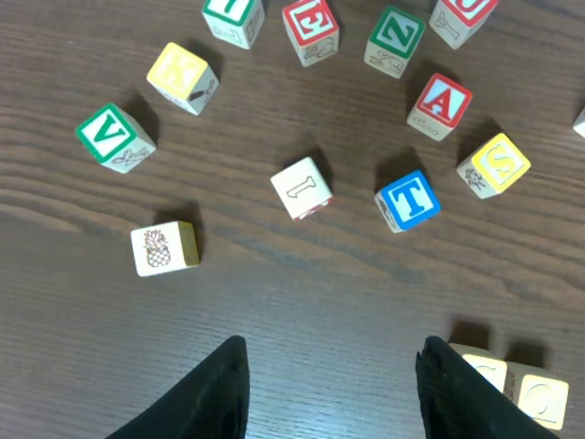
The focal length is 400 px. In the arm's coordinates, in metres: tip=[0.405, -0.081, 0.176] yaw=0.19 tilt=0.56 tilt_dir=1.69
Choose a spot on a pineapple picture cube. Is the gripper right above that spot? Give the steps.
Pineapple picture cube: at (163, 248)
Where the gripper would land: (316, 296)
Error right in the image ≈ -0.096 m
Error up in the image ≈ 0.031 m
Image right, in the arm's axes = (cos(yaw), sin(yaw)) = (cos(0.19), sin(0.19)) = (0.982, 0.189)
Image up, in the arm's axes = (-sin(yaw), cos(yaw)) = (-0.189, 0.982)
Move = error right * image right + error up * image up = -0.096 * (0.982, 0.189) + 0.031 * (-0.189, 0.982) = (-0.100, 0.012) m
Goal = tip + move = (0.405, -0.081) + (-0.100, 0.012) = (0.305, -0.069) m
Distance to move = sqrt((-0.100)^2 + 0.012^2) = 0.101 m
Lined up (within 0.02 m)? 0.101 >= 0.02, so no
